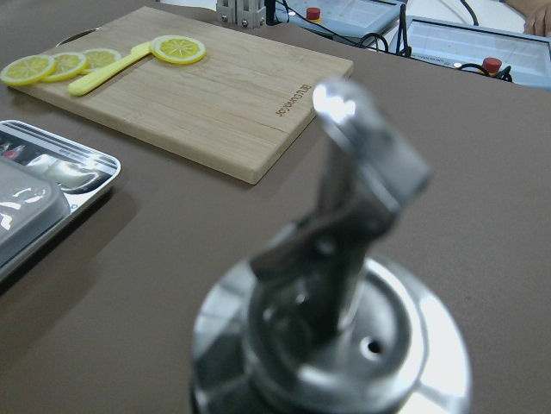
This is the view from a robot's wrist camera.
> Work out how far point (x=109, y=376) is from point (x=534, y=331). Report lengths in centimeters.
About 26.4 centimeters
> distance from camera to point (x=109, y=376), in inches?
About 8.9 inches
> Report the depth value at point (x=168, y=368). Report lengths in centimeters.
About 23.1 centimeters
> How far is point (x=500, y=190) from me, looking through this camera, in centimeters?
About 35.1 centimeters
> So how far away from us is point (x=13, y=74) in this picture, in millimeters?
About 422 millimeters
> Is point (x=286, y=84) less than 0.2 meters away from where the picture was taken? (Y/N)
N
